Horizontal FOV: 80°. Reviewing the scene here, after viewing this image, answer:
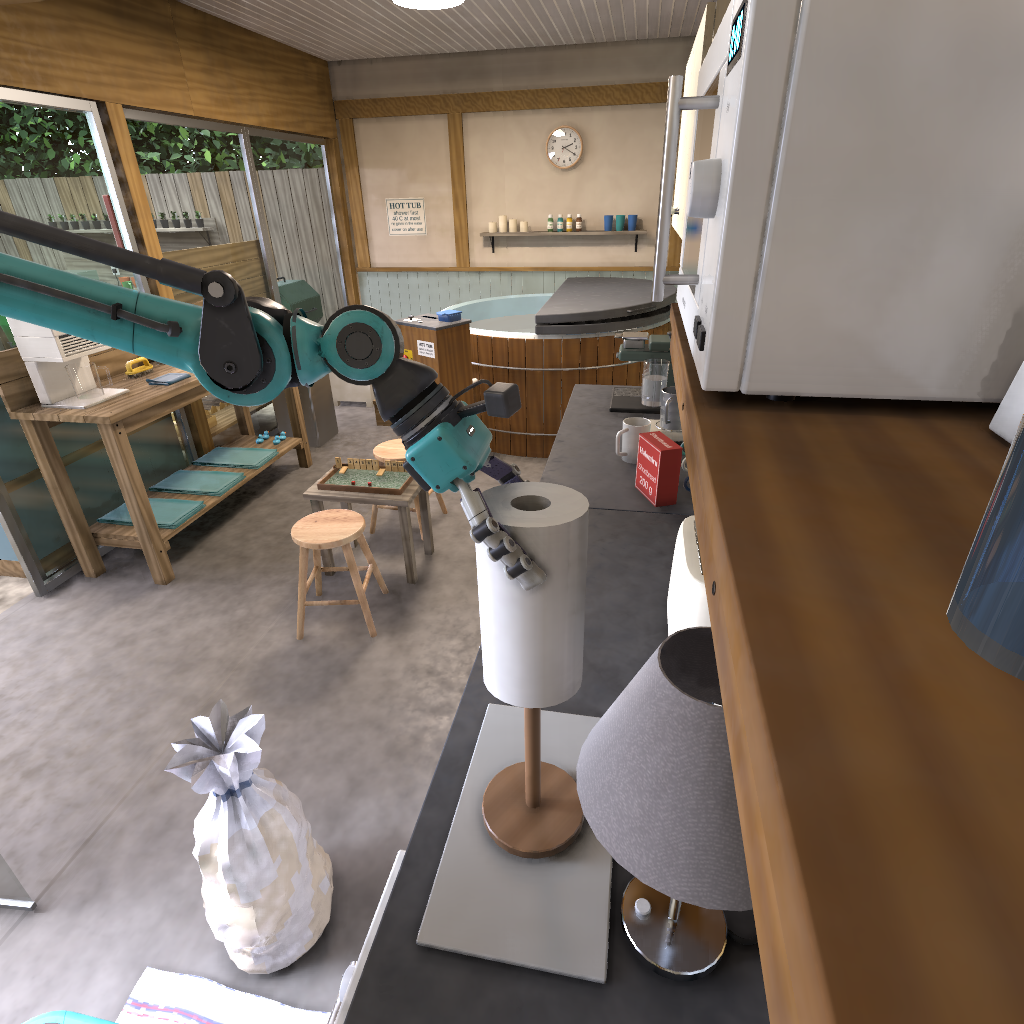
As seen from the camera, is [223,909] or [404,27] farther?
[404,27]

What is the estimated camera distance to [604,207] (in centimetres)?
502.1

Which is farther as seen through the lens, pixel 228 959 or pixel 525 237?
pixel 525 237

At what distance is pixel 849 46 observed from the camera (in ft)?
1.25

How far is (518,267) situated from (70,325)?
207.77 inches

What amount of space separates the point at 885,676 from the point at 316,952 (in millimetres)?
1715

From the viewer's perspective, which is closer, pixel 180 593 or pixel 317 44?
pixel 180 593

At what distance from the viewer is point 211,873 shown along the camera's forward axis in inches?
50.25

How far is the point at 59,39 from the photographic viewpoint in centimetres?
269.6

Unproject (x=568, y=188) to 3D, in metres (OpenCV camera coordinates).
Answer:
(0.469, -2.685, 5.007)

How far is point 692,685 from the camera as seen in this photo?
25.47 inches

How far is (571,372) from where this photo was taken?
3850 millimetres

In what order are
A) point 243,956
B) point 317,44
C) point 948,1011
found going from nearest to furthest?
point 948,1011, point 243,956, point 317,44

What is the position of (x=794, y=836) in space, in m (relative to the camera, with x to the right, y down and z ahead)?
(0.080, 0.092, 0.171)

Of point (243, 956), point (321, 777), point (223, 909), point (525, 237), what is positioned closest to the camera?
point (223, 909)

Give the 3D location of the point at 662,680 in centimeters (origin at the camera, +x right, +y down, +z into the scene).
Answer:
(12.4, 13.8, 49.5)

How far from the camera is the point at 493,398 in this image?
51.7cm

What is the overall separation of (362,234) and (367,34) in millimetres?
1580

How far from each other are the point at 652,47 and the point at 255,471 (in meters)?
4.20

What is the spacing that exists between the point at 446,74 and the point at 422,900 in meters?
5.69

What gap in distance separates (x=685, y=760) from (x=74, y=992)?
5.730 ft

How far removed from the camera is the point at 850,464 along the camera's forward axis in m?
0.40

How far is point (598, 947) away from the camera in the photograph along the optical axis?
65.9 centimetres
